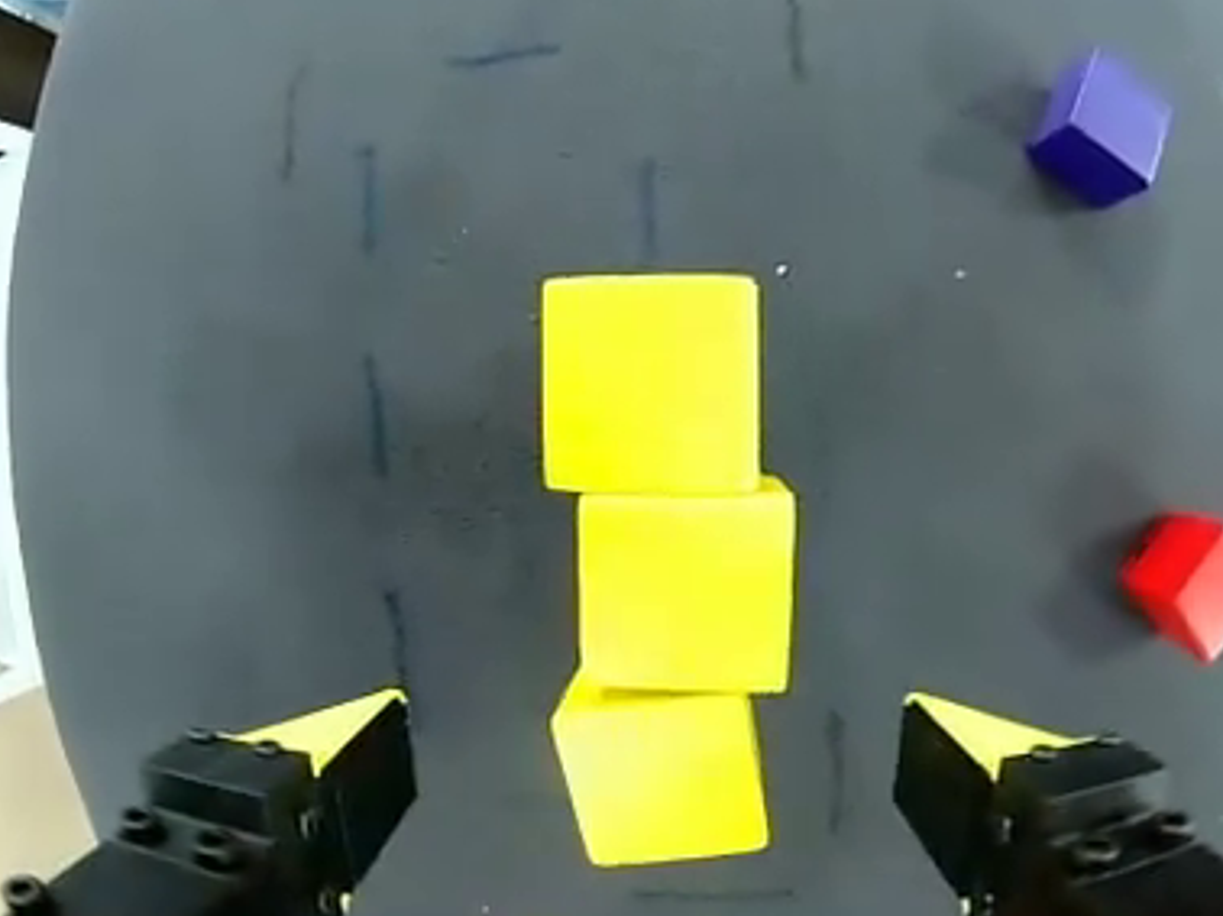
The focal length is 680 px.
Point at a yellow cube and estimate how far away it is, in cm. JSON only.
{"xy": [651, 357], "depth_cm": 9.4}
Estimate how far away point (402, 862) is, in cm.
19.9
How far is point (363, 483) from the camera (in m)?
0.191
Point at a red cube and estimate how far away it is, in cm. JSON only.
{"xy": [1189, 577], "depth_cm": 14.3}
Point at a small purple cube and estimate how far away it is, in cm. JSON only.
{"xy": [1104, 131], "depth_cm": 13.6}
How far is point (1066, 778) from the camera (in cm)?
6.5
